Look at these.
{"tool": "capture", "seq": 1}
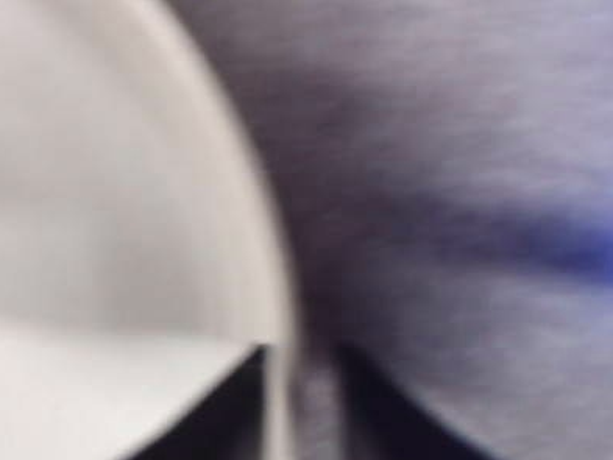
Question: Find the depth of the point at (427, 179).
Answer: 13.3 centimeters

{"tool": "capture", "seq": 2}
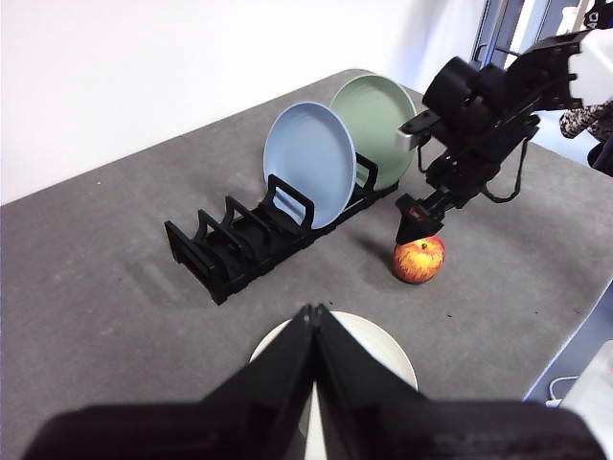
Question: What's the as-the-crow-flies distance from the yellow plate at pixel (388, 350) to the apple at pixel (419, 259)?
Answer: 13.3 centimeters

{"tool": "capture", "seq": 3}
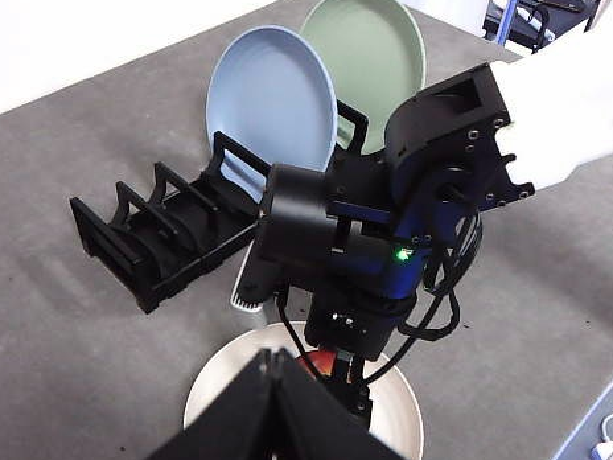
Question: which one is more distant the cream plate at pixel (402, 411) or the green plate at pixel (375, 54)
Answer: the green plate

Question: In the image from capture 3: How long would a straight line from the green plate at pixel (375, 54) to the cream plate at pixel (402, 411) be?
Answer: 43.0 centimeters

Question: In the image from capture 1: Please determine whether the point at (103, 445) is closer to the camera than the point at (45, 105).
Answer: nope

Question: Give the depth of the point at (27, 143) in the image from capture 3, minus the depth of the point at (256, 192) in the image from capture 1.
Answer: 64.0 centimeters

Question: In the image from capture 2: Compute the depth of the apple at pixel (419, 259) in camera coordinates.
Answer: 61.0 centimeters

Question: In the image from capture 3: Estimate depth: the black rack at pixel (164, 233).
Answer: 64.9 centimeters

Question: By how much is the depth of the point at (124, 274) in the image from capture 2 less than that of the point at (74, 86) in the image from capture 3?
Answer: 22.8 centimeters

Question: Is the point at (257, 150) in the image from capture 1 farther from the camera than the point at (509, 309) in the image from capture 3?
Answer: nope

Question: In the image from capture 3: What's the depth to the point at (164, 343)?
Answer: 57.7 centimeters

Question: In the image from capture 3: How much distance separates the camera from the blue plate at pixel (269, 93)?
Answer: 69.0 centimeters

